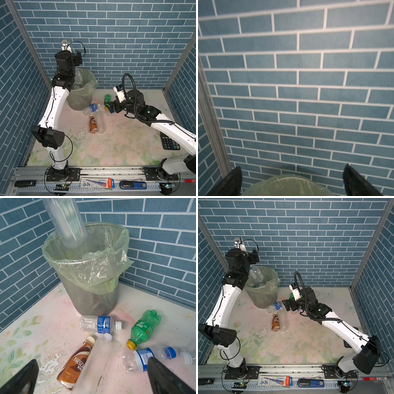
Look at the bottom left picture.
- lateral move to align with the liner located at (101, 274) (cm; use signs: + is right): +3
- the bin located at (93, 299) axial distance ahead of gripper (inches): 12
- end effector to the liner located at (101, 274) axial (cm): 21
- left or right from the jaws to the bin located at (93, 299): right
